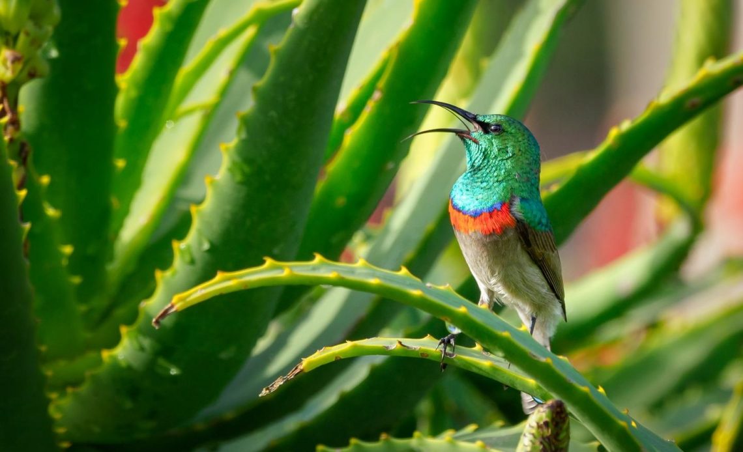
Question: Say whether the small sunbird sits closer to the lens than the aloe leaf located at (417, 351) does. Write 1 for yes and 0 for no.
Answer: 0

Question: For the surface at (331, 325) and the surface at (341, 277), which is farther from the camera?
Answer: The surface at (331, 325)

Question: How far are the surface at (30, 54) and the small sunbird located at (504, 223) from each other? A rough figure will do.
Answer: 14 centimetres

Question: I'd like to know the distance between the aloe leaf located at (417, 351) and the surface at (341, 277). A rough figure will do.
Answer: 3 centimetres

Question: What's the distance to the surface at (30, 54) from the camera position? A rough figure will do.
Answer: 38 centimetres

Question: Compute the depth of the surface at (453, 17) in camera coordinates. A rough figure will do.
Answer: 42 centimetres

